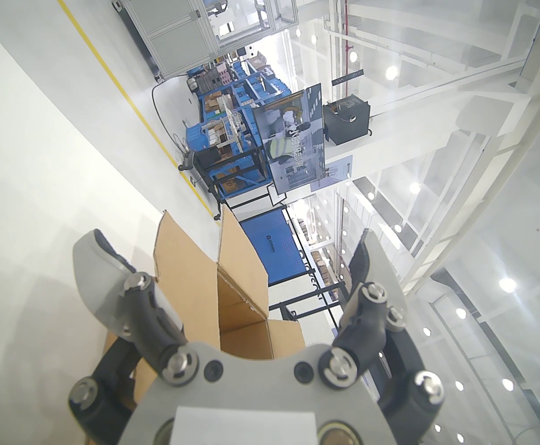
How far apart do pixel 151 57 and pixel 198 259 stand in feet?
12.096

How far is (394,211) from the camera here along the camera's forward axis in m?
5.274

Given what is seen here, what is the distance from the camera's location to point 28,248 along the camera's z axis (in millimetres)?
189

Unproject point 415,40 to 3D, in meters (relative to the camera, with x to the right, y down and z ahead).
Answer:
(2.652, -3.306, 3.670)

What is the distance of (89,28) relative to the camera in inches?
58.69

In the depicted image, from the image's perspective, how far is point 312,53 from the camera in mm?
4972

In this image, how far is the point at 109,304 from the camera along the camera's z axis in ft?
0.252

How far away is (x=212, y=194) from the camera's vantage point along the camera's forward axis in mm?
3436

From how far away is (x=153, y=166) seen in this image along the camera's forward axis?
6.129 ft

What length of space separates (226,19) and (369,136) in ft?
9.860

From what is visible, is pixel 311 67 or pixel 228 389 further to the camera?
pixel 311 67

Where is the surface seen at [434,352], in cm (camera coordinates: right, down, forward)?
(387.6, 304.4, 486.4)

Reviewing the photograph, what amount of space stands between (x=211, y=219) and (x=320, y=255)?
11.614 ft

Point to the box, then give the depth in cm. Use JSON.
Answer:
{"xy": [236, 289], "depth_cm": 37.2}

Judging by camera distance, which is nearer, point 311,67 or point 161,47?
point 161,47

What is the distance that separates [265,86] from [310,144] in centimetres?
206.9

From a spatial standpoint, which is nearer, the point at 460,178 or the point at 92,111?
the point at 92,111

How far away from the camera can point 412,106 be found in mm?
3579
